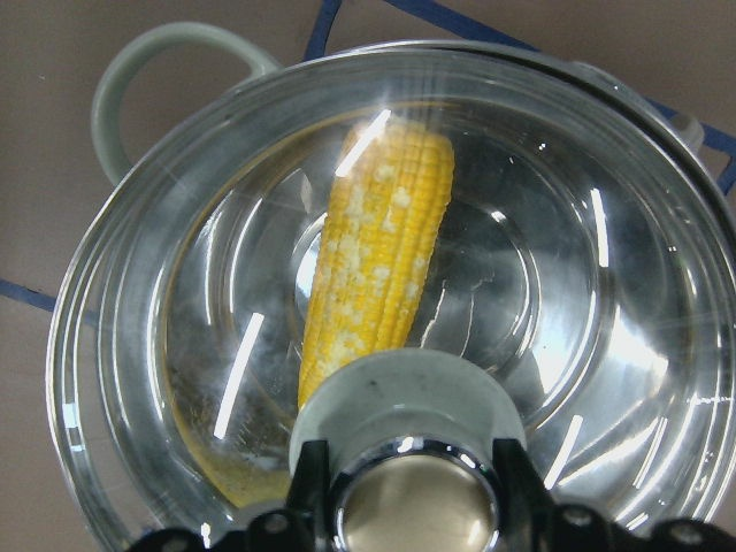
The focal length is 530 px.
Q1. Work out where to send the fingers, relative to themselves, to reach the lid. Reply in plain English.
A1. 0.091 m to the right, 0.047 m up and 0.109 m forward in the gripper frame.

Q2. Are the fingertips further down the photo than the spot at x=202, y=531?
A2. No.

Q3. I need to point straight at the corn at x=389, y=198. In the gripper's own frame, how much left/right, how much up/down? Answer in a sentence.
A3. The in-plane displacement from the gripper axis to the corn at x=389, y=198 amounts to 0.004 m to the left and 0.082 m up.

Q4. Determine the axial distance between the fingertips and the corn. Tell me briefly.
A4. Roughly 0.066 m.

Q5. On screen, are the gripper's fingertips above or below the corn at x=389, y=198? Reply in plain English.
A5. In the 2D image, the gripper's fingertips are below the corn at x=389, y=198.

